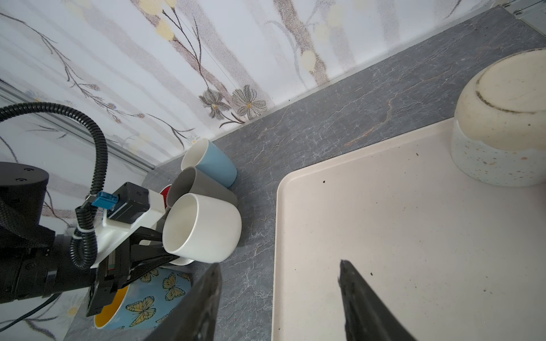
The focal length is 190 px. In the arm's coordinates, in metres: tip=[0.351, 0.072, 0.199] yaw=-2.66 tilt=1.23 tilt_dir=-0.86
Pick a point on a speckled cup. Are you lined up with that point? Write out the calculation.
Speckled cup: pixel (499, 133)
Where the gripper would land, going straight down: (369, 307)
Gap right in the picture ≈ 0.154 m
Gap up in the picture ≈ 0.098 m
Picture right, in the arm's axes = (cos(yaw), sin(yaw)) = (cos(-2.66), sin(-2.66)) = (-0.886, -0.463)
Picture up, in the arm's axes = (-sin(yaw), cos(yaw)) = (0.463, -0.886)
Move = gap right * picture right + gap up * picture up = 0.154 * (-0.886, -0.463) + 0.098 * (0.463, -0.886) = (-0.091, -0.158) m
Target = tip + move = (0.351, 0.072) + (-0.091, -0.158) = (0.260, -0.086) m
Length of the move = sqrt((-0.091)^2 + (-0.158)^2) = 0.182 m
Lined up (within 0.02 m)? 0.182 >= 0.02, so no
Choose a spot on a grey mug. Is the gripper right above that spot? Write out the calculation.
Grey mug: pixel (198, 184)
Where the gripper would land, going straight down: (369, 307)
Gap right in the picture ≈ -0.224 m
Gap up in the picture ≈ 0.177 m
Picture right, in the arm's axes = (cos(yaw), sin(yaw)) = (cos(-2.66), sin(-2.66)) = (-0.886, -0.463)
Picture up, in the arm's axes = (-sin(yaw), cos(yaw)) = (0.463, -0.886)
Move = gap right * picture right + gap up * picture up = -0.224 * (-0.886, -0.463) + 0.177 * (0.463, -0.886) = (0.280, -0.053) m
Target = tip + move = (0.351, 0.072) + (0.280, -0.053) = (0.631, 0.019) m
Length of the move = sqrt(0.280^2 + (-0.053)^2) = 0.285 m
Lined up (within 0.02 m)? 0.285 >= 0.02, so no
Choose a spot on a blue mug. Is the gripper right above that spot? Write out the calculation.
Blue mug: pixel (215, 165)
Where the gripper would land, going straight down: (369, 307)
Gap right in the picture ≈ -0.230 m
Gap up in the picture ≈ 0.243 m
Picture right, in the arm's axes = (cos(yaw), sin(yaw)) = (cos(-2.66), sin(-2.66)) = (-0.886, -0.463)
Picture up, in the arm's axes = (-sin(yaw), cos(yaw)) = (0.463, -0.886)
Move = gap right * picture right + gap up * picture up = -0.230 * (-0.886, -0.463) + 0.243 * (0.463, -0.886) = (0.316, -0.109) m
Target = tip + move = (0.351, 0.072) + (0.316, -0.109) = (0.667, -0.037) m
Length of the move = sqrt(0.316^2 + (-0.109)^2) = 0.334 m
Lined up (within 0.02 m)? 0.334 >= 0.02, so no
